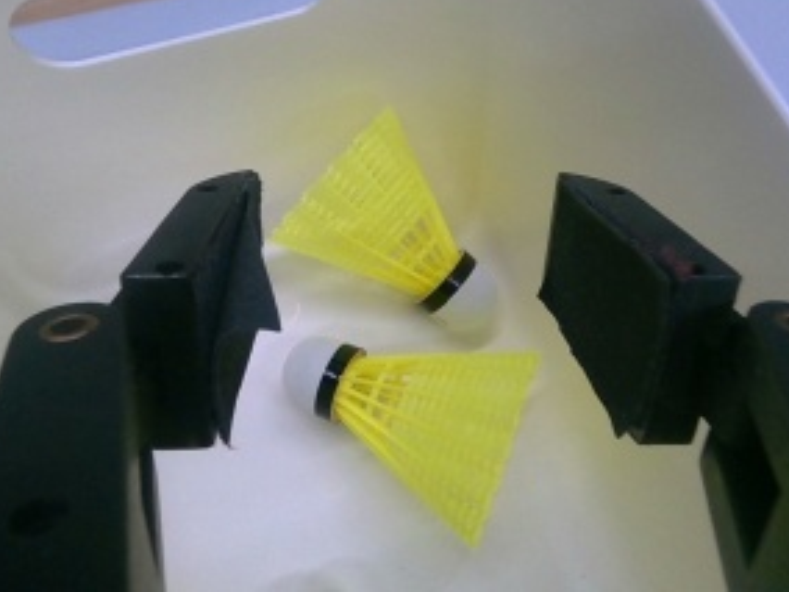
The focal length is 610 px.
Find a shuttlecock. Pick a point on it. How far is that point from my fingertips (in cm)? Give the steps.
Where the fingertips would meet: pixel (402, 232), depth ≈ 10.8 cm
Shuttlecock: pixel (429, 404), depth ≈ 18.5 cm
Ahead = object depth - fingertip depth = 18.5 - 10.8 = 7.7 cm
Right of the fingertips ≈ 1.2 cm
Down from the fingertips ≈ 4.9 cm
Straight-line distance = √(ahead² + right² + down²) = √(7.7² + 1.2² + 4.9²) = 9.2 cm
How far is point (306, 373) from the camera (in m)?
0.204
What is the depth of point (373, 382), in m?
0.193
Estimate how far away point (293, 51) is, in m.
0.185
